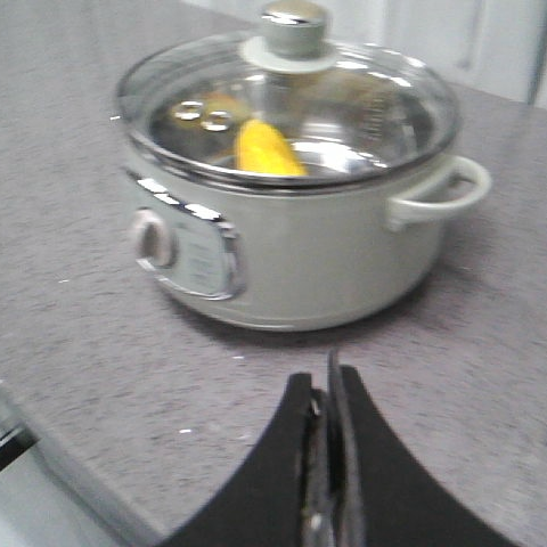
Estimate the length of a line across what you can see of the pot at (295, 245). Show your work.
True size ≈ 24.8 cm
Opposite edges: (131, 242), (455, 98)
Apparent size = sqrt((455 - 131)^2 + (242 - 98)^2) = 355 px
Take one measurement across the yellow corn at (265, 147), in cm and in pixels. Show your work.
True size ≈ 5.0 cm
Opposite edges: (236, 142), (294, 152)
Apparent size = sqrt((294 - 236)^2 + (152 - 142)^2) = 59 px
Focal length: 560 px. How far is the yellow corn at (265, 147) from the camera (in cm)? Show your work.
Depth = focal length * true size / apparent size = 560 * 5.0 / 59 = 47.5 cm
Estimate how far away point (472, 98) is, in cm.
73.0
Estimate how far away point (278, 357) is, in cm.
40.0
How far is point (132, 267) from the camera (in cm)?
47.2
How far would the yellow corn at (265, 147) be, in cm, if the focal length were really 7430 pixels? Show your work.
Depth = focal length * true size / apparent size = 7430 * 5.0 / 59 = 629.7 cm
